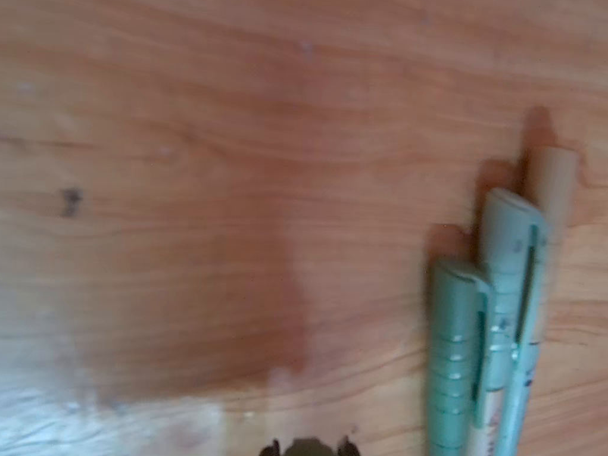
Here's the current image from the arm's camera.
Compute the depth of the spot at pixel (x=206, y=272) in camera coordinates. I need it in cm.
around 9.6 cm

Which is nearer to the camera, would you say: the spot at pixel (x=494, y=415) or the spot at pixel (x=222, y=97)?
the spot at pixel (x=222, y=97)

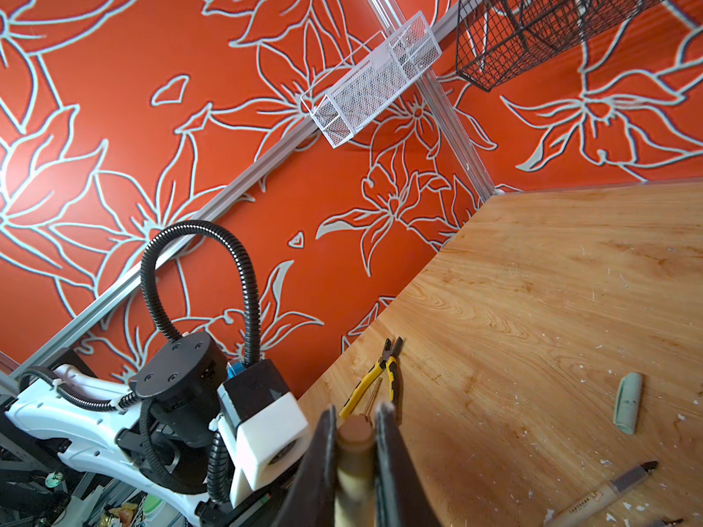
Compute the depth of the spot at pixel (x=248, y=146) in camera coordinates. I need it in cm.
around 63.5 cm

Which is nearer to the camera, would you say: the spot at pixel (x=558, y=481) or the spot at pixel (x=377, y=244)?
the spot at pixel (x=558, y=481)

